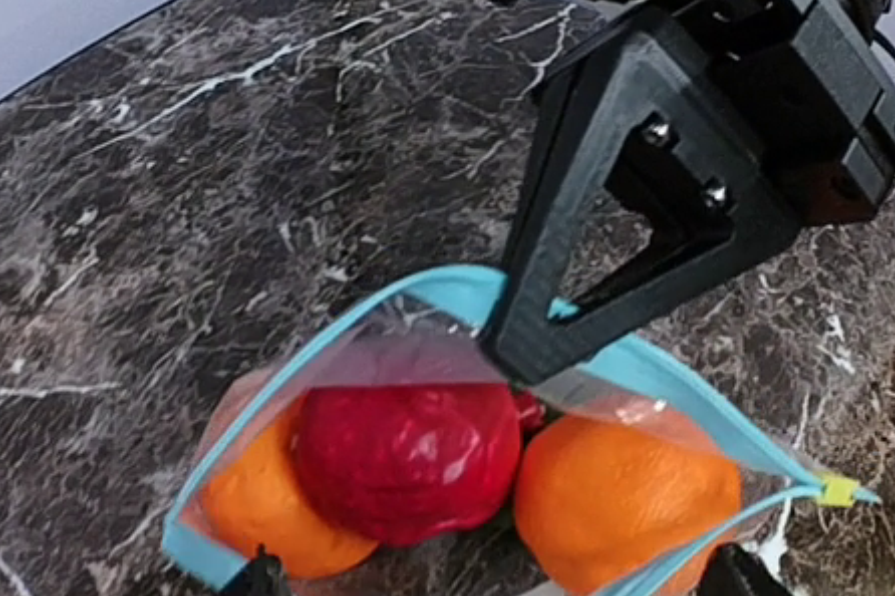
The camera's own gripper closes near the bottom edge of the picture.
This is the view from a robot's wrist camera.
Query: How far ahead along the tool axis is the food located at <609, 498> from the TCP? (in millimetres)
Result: About 73 mm, forward only.
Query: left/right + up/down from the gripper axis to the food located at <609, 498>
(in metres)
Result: The in-plane displacement from the gripper axis to the food located at <609, 498> amounts to 0.033 m right and 0.059 m down.
